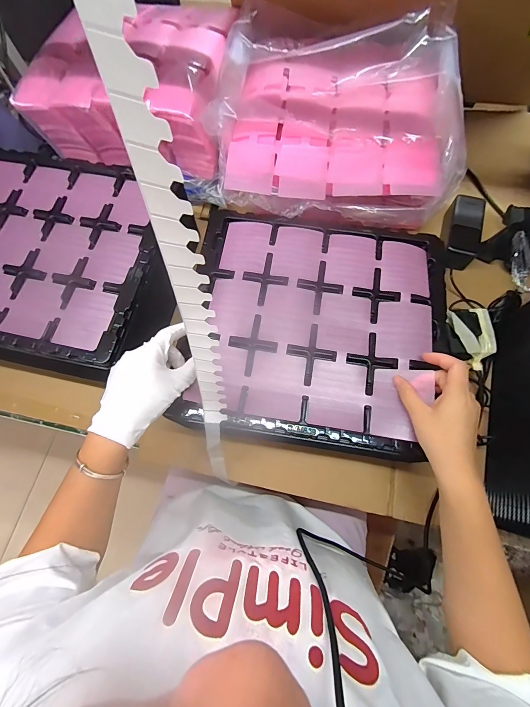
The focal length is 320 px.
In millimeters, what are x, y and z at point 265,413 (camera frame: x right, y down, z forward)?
(1, 79, 416)

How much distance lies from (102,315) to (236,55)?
456 mm

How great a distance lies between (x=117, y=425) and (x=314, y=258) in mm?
353

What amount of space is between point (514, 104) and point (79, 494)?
1086 mm

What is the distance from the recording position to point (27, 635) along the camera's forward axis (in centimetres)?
22.8

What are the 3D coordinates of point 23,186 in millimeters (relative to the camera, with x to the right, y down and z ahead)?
(-401, -277, 525)

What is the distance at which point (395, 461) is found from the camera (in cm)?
48.4

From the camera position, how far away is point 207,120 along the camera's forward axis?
1.531 feet

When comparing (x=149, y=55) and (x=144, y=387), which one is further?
(x=149, y=55)

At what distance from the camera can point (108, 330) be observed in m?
0.44

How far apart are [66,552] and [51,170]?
57.5 centimetres

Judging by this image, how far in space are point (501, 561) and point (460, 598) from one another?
0.196ft

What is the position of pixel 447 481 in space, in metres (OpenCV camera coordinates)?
(0.196, 0.138, 0.340)

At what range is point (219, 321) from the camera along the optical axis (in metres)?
0.45

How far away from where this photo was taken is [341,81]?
1.672 feet

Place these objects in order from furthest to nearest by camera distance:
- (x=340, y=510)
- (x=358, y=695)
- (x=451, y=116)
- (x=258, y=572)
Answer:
1. (x=340, y=510)
2. (x=451, y=116)
3. (x=258, y=572)
4. (x=358, y=695)

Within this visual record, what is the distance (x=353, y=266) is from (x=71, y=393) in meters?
0.58

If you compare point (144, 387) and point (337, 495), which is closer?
point (144, 387)

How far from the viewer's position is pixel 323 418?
41.3 centimetres

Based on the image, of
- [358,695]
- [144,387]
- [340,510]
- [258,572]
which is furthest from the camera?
[340,510]

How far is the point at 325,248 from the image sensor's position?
0.49 meters

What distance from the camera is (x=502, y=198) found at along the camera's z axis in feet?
2.07

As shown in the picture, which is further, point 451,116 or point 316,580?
point 451,116
